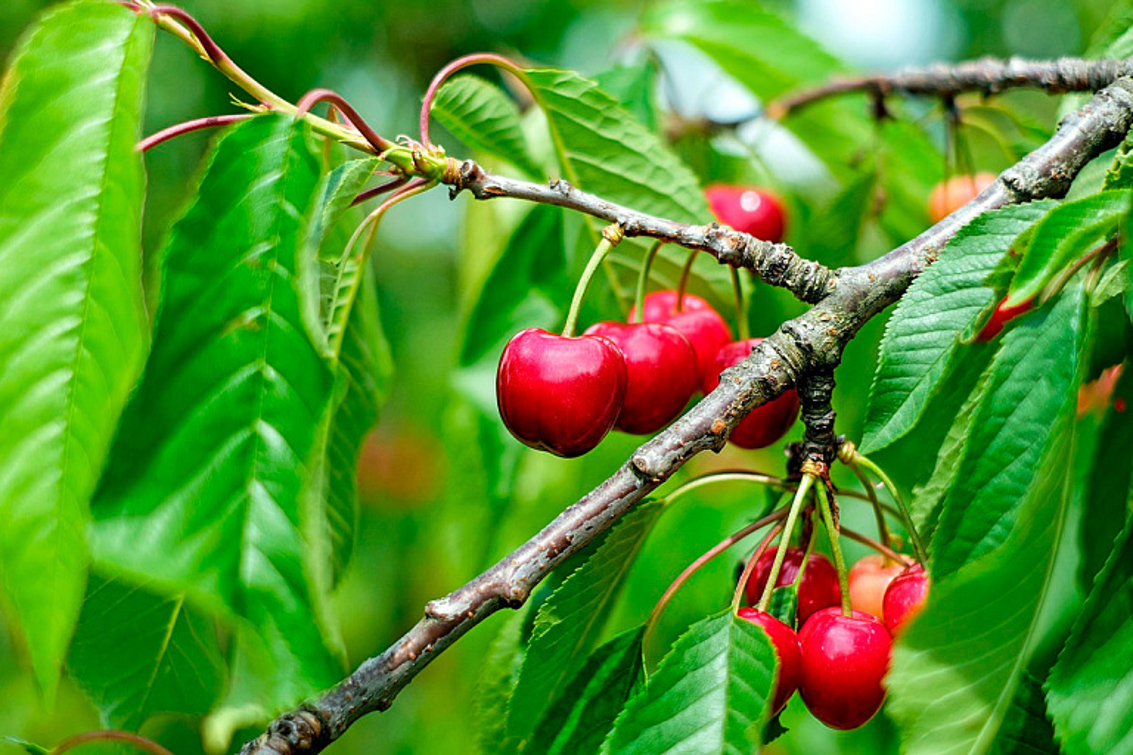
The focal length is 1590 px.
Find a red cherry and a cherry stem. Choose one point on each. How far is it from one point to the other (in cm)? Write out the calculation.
Red cherry: pixel (559, 390), depth: about 28.7 cm
Cherry stem: pixel (707, 559), depth: about 29.6 cm
Difference across the image: about 4.2 cm
Depth difference = 29.6 - 28.7 = 0.9 cm
Distance = sqrt(difference across the image^2 + depth difference^2) = sqrt(4.2^2 + 0.9^2) = 4.3 cm
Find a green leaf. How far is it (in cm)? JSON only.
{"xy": [232, 416], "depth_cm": 25.3}
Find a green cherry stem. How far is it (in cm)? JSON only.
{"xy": [785, 540], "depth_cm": 28.0}
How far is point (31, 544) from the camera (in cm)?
22.7
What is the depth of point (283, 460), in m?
0.25
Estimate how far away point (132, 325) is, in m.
0.24
